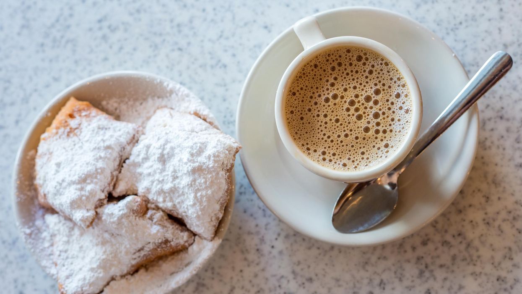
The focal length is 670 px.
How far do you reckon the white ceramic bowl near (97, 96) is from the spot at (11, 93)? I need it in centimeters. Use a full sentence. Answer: The actual distance between the white ceramic bowl near (97, 96) and the spot at (11, 93) is close to 7.9 cm.
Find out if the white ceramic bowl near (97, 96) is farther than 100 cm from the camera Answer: No.
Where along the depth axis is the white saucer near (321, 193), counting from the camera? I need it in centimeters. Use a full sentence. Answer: The camera sees the white saucer near (321, 193) at a depth of 42.0 cm.
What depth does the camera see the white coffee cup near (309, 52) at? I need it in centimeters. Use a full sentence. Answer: The z-distance from the camera to the white coffee cup near (309, 52) is 38.6 cm.
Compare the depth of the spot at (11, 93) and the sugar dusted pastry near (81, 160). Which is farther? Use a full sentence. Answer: Depth comparison of the spot at (11, 93) and the sugar dusted pastry near (81, 160): the farther is the spot at (11, 93).
